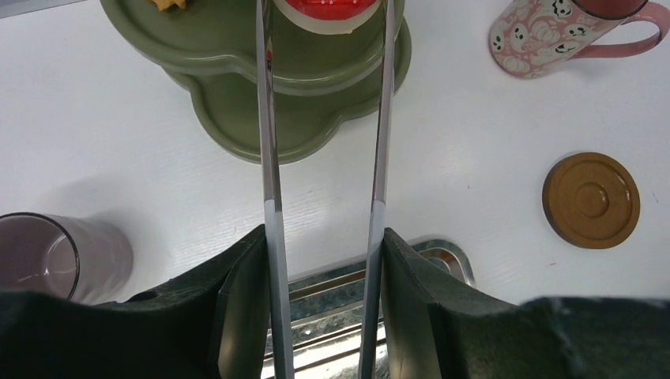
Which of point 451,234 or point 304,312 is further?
point 451,234

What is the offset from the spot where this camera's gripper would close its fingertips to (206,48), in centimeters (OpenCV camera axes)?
(-8.8, -11.7, 8.7)

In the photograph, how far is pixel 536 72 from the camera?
380 millimetres

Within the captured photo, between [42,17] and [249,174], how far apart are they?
0.912 ft

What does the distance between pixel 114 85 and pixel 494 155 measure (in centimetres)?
42.2

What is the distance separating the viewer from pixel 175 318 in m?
0.056

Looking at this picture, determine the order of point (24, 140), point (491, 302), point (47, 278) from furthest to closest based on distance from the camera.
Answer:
point (24, 140) → point (47, 278) → point (491, 302)

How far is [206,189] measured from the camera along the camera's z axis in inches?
14.01

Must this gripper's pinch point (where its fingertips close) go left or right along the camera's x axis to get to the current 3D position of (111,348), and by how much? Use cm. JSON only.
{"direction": "left", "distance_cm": 2.6}

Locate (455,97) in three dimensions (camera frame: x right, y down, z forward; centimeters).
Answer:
(13.3, -11.0, 39.2)

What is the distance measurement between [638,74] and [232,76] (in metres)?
0.483

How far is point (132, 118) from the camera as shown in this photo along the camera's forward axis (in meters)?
0.358

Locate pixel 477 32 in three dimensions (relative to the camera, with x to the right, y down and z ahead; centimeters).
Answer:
(16.4, -19.1, 40.4)

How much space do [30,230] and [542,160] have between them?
1.661 ft

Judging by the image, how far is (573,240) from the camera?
37.3cm

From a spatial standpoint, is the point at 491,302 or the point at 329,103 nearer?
the point at 491,302

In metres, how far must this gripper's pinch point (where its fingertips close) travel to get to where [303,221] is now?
0.214

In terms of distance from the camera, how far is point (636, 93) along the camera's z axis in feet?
1.353

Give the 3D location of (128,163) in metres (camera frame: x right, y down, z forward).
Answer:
(-0.219, -0.031, 0.352)

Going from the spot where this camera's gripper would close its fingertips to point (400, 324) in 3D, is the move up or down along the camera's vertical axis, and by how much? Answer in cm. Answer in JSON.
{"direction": "down", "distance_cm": 1.8}

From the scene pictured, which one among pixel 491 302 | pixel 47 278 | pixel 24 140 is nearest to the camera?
pixel 491 302

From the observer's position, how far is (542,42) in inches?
13.10

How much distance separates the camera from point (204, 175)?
0.357 m

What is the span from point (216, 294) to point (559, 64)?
0.433 meters

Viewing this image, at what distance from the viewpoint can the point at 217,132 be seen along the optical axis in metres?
0.351

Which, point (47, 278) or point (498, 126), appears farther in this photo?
point (498, 126)

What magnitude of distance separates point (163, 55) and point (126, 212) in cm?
18.8
